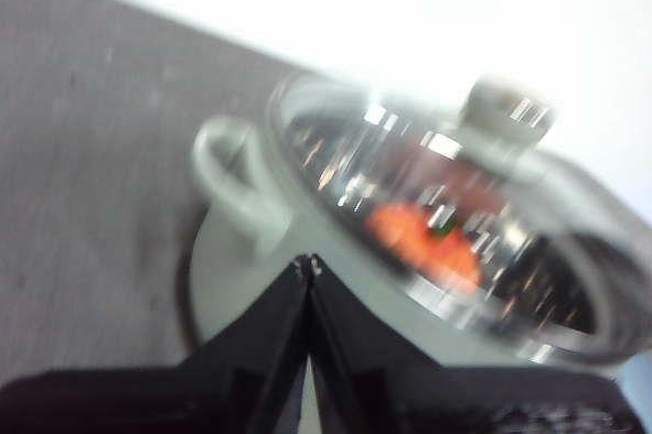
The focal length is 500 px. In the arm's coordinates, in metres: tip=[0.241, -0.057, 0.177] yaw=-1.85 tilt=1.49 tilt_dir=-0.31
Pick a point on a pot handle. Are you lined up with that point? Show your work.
Pot handle: at (224, 137)
Going straight down, the gripper lands: below the image
Gap right in the image: about -0.034 m
Gap up in the image: about 0.137 m
Image right, in the arm's axes = (cos(yaw), sin(yaw)) = (cos(-1.85), sin(-1.85)) = (-0.276, -0.961)
Image up, in the arm's axes = (-sin(yaw), cos(yaw)) = (0.961, -0.276)
Move = gap right * image right + gap up * image up = -0.034 * (-0.276, -0.961) + 0.137 * (0.961, -0.276) = (0.141, -0.005) m
Goal = tip + move = (0.241, -0.057) + (0.141, -0.005) = (0.382, -0.062) m
Distance to move = sqrt(0.141^2 + (-0.005)^2) = 0.141 m
Lined up (within 0.02 m)? 0.141 >= 0.02, so no
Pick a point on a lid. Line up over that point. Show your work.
Lid: at (521, 269)
Going straight down, the gripper lands: below the image
Gap right in the image: about 0.198 m
Gap up in the image: about 0.189 m
Image right, in the arm's axes = (cos(yaw), sin(yaw)) = (cos(-1.85), sin(-1.85)) = (-0.276, -0.961)
Image up, in the arm's axes = (-sin(yaw), cos(yaw)) = (0.961, -0.276)
Move = gap right * image right + gap up * image up = 0.198 * (-0.276, -0.961) + 0.189 * (0.961, -0.276) = (0.127, -0.242) m
Goal = tip + move = (0.241, -0.057) + (0.127, -0.242) = (0.368, -0.299) m
Distance to move = sqrt(0.127^2 + (-0.242)^2) = 0.273 m
Lined up before the move (within 0.02 m)? 0.273 >= 0.02, so no
